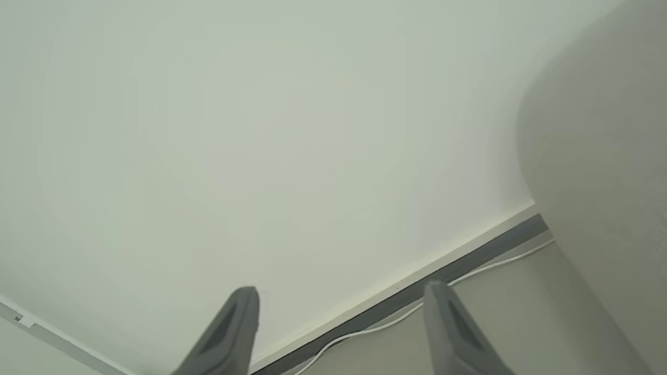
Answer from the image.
distance camera to pixel (166, 343) (inches) = 35.1
distance between pixel (654, 51) and pixel (58, 197) (inches) = 32.9
range to pixel (305, 154) (inches) = 27.2
